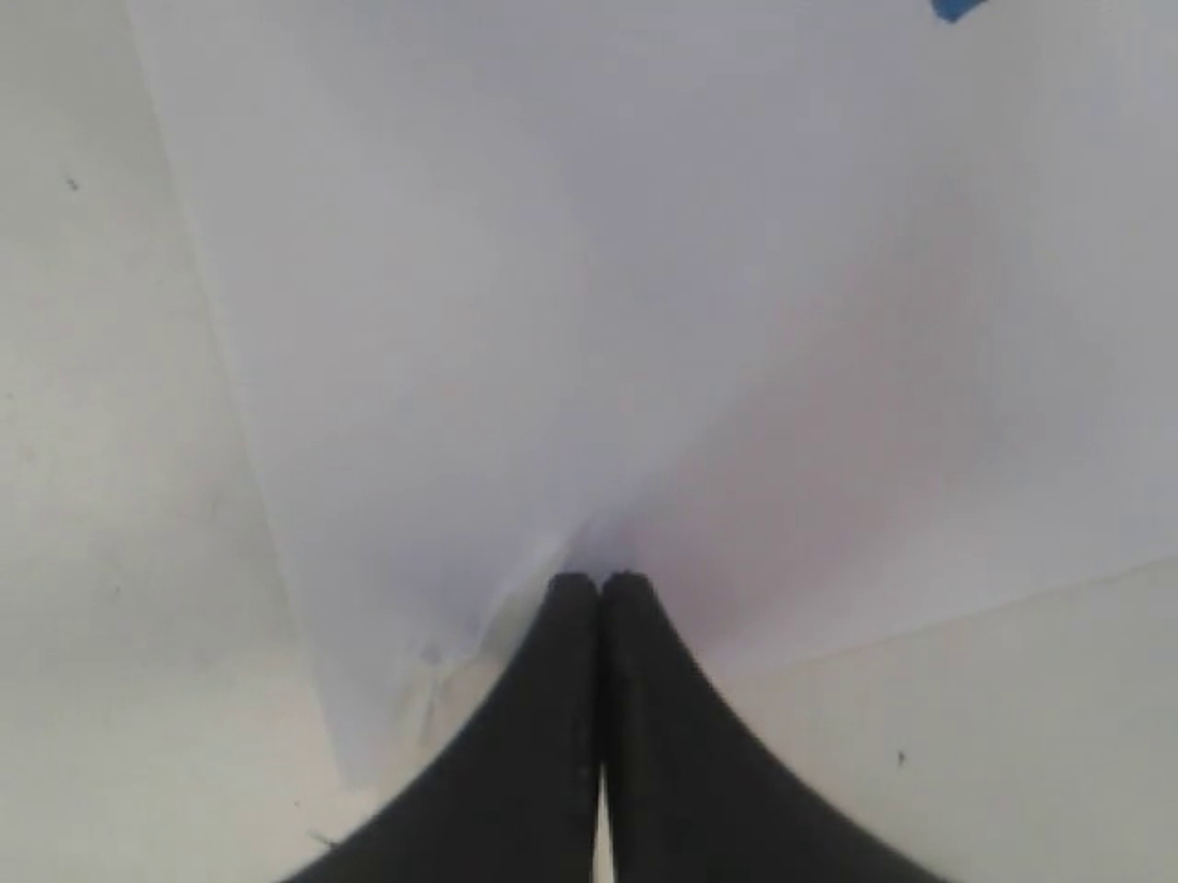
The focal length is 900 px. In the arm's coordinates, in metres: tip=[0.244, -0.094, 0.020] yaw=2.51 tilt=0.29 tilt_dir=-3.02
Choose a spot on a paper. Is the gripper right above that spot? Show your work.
Paper: pixel (779, 302)
Going straight down, the gripper lands at: (586, 622)
Gap right in the picture ≈ 0.027 m
Gap up in the picture ≈ 0.044 m
Picture right, in the arm's axes = (cos(yaw), sin(yaw)) = (cos(2.51), sin(2.51)) = (-0.807, 0.590)
Picture up, in the arm's axes = (-sin(yaw), cos(yaw)) = (-0.590, -0.807)
Move = gap right * picture right + gap up * picture up = 0.027 * (-0.807, 0.590) + 0.044 * (-0.590, -0.807) = (-0.048, -0.020) m
Goal = tip + move = (0.244, -0.094) + (-0.048, -0.020) = (0.196, -0.114) m
Distance to move = sqrt((-0.048)^2 + (-0.020)^2) = 0.052 m
Lined up (within 0.02 m)? 0.052 >= 0.02, so no
